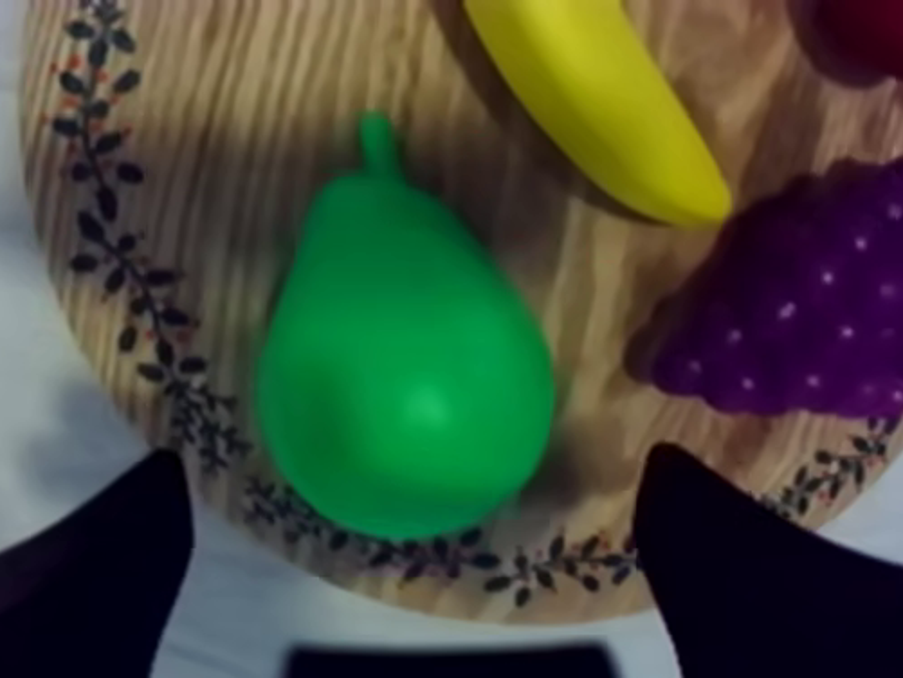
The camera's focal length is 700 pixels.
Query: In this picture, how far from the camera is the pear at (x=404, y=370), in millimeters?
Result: 136 millimeters.
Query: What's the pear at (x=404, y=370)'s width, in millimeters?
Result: 66 millimeters.
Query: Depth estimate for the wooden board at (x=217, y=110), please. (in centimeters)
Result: 16.9 centimeters.
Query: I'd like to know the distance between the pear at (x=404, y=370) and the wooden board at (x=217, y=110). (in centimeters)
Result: 8.8 centimeters.
